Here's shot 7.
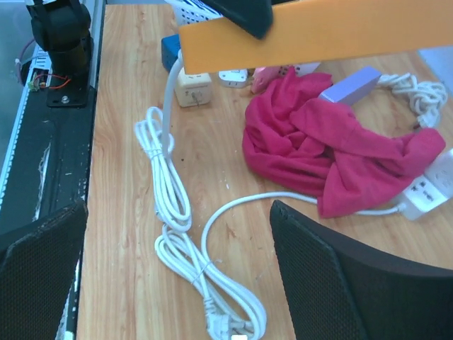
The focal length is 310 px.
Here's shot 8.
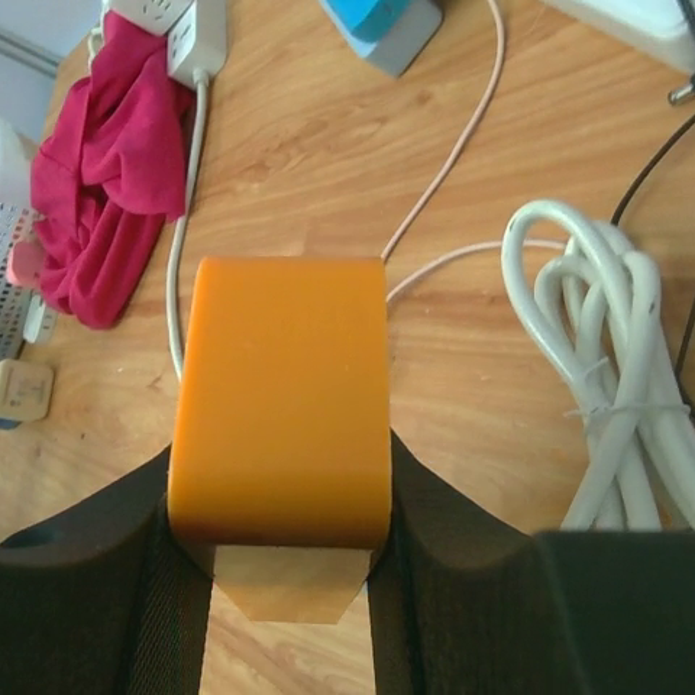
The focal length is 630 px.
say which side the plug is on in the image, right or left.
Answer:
left
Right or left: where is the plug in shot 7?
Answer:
right
